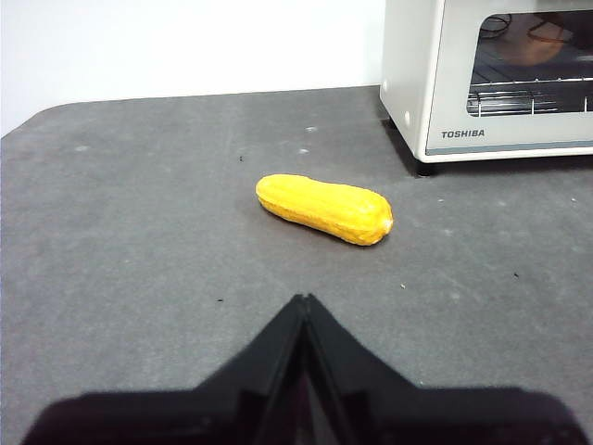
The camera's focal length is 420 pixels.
Q: For a 0.8 inches opening, is the small ridged yellow-orange vegetable narrow enough? Answer yes or no.
A: No.
